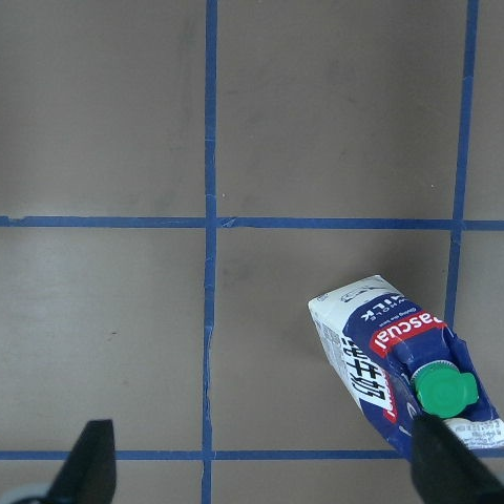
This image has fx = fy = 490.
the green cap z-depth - 29.2 cm.
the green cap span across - 3.5 cm.
